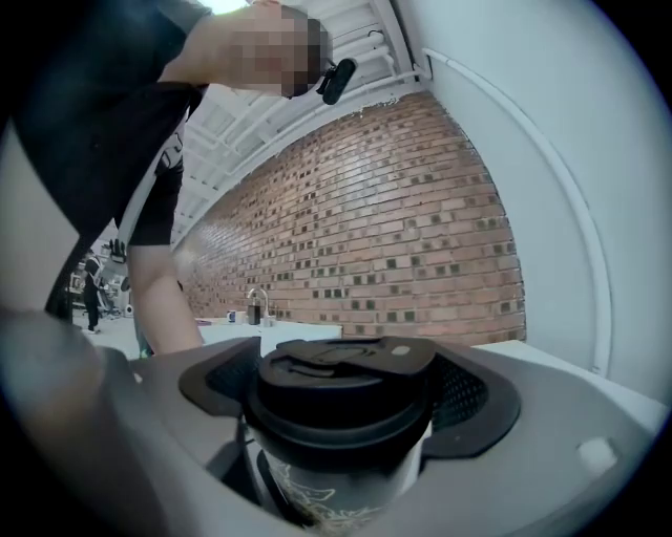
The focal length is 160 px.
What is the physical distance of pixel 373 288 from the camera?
0.730 metres

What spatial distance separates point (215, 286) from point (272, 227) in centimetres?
109.8

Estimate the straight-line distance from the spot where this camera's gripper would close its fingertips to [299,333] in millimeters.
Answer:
728

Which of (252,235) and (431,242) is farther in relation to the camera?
(252,235)

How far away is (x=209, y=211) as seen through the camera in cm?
220.4

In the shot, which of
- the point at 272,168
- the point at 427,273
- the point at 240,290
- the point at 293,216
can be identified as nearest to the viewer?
the point at 427,273

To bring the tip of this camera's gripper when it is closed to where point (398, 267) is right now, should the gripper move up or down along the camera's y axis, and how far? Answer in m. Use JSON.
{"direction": "up", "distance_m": 0.034}

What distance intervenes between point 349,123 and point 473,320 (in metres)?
1.528

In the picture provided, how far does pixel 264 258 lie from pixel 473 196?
1.358m

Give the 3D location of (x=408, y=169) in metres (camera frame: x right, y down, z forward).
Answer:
(0.375, -0.509, 0.746)

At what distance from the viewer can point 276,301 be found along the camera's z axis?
1.015m

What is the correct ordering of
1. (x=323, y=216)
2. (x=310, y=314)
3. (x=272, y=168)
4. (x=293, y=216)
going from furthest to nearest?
(x=272, y=168)
(x=293, y=216)
(x=323, y=216)
(x=310, y=314)

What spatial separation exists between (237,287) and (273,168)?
47.49 inches

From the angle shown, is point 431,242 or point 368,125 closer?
point 431,242

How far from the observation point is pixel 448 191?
0.635 m

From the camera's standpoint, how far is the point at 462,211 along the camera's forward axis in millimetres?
594

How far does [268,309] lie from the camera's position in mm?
966

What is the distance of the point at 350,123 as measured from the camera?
103.2cm

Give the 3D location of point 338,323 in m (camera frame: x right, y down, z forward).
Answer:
(-0.003, 0.304, 0.779)

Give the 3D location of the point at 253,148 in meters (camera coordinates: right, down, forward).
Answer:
(-1.166, -1.574, 1.736)

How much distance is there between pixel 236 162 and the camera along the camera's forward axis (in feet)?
6.202

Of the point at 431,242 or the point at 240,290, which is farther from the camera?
the point at 240,290

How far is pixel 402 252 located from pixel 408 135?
29.68 inches

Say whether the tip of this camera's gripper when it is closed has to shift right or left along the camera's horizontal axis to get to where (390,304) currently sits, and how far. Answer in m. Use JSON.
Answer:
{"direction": "right", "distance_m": 0.234}

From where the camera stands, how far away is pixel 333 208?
926 millimetres

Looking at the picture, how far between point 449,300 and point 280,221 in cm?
115.7

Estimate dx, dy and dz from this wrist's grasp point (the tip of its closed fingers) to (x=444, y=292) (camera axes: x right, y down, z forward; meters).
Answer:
(0.442, 0.064, 0.477)
